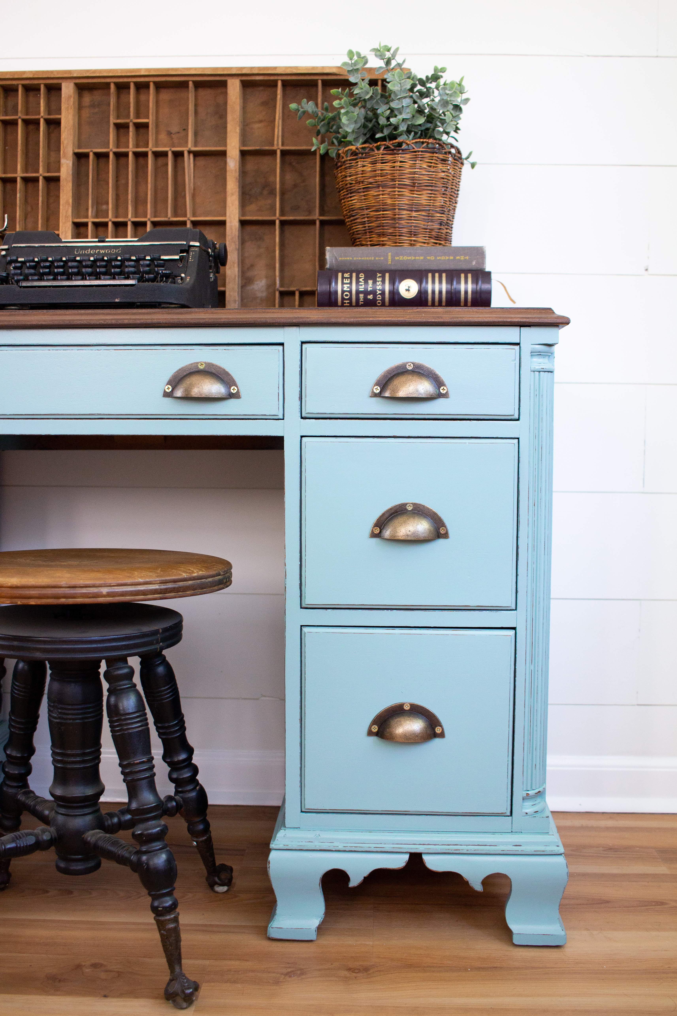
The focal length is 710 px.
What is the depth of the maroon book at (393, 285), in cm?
120.1
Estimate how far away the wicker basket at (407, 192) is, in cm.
136.8
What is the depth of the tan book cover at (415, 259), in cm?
125.5
